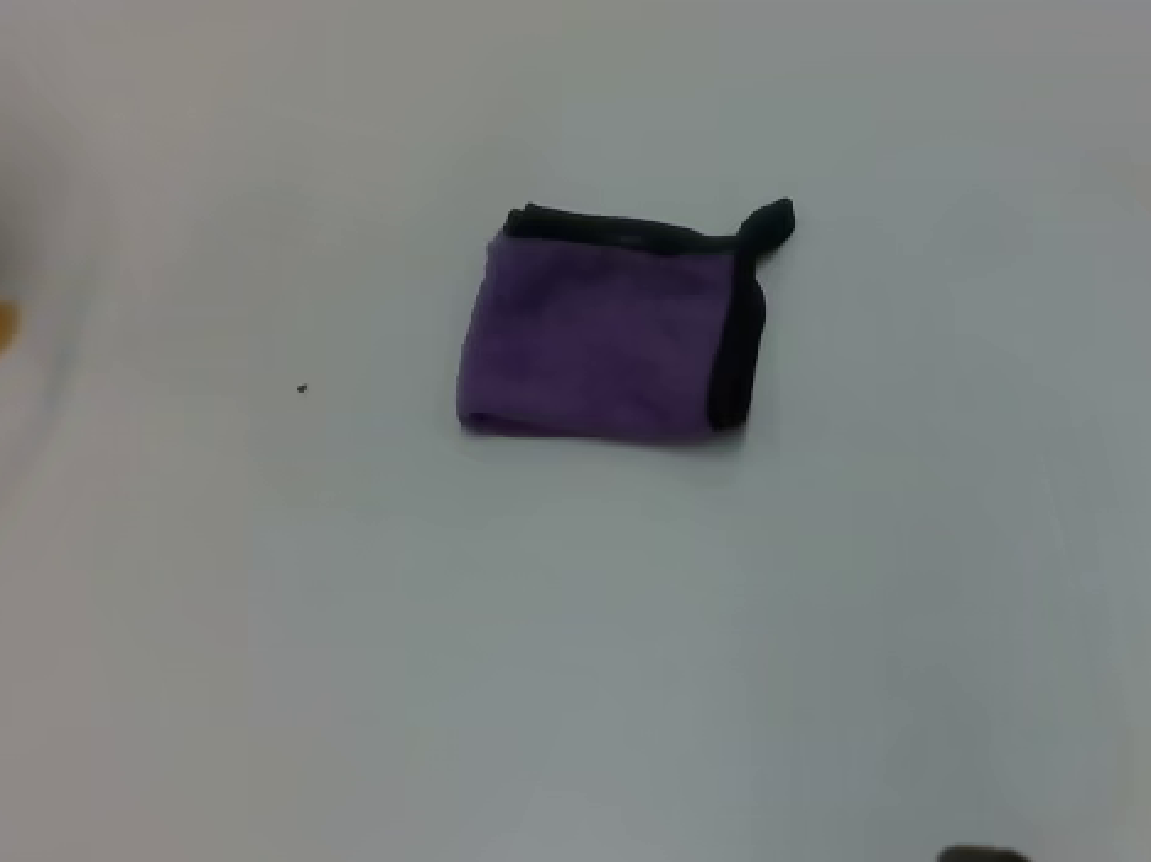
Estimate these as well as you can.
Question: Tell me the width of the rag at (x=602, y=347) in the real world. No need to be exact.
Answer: 12 centimeters, roughly.

